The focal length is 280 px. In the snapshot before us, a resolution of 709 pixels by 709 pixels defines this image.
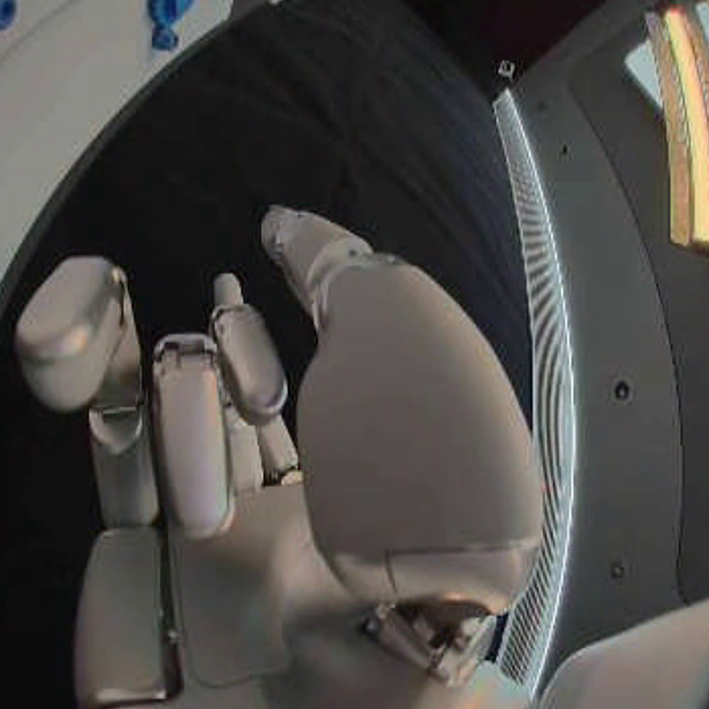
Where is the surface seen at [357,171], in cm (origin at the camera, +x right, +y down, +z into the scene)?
(2.3, -48.4, 82.5)

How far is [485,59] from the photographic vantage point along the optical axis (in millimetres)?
1915

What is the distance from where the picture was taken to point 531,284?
1506mm

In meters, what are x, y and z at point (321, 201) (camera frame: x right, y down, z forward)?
(-0.088, -0.349, 0.723)

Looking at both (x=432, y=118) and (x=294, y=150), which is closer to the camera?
(x=294, y=150)

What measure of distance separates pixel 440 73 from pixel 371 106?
42.56 inches

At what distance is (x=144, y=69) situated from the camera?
14.4 cm

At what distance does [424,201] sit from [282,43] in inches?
28.89

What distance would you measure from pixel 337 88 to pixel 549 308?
146.8 cm

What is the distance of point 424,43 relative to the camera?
4.849ft

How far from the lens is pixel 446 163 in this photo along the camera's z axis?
3.943ft

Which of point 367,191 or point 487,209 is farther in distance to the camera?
point 487,209

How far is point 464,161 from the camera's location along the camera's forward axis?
4.389 ft

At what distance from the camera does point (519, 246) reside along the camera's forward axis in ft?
5.227

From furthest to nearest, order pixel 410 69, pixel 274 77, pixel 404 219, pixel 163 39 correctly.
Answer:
1. pixel 410 69
2. pixel 404 219
3. pixel 274 77
4. pixel 163 39

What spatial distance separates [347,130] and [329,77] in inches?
8.53

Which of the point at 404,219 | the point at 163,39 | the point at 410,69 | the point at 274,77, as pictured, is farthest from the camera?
the point at 410,69

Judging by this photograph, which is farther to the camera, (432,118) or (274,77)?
(432,118)

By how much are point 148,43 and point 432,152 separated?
1275mm

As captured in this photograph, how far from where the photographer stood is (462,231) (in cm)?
116.3

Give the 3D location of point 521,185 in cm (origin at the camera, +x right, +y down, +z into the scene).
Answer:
(130.2, -96.8, 171.8)

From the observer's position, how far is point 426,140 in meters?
1.129

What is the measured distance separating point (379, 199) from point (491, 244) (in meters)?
0.786
